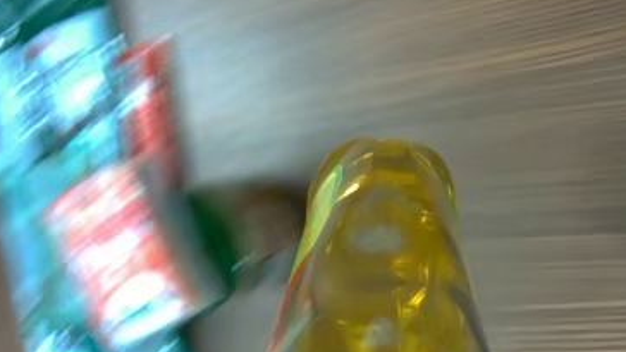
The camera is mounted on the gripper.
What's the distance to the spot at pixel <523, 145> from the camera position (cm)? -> About 27.3 centimeters from the camera.
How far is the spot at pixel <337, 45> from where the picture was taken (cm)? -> It's roughly 31.6 centimeters from the lens.
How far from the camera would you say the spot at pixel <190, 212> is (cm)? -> I'd say 26.6 centimeters.
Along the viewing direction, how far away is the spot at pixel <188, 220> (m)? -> Around 0.261 meters.
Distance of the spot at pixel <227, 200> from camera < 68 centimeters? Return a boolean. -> true
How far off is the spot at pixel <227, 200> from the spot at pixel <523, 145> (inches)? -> Somewhere around 6.0 inches.
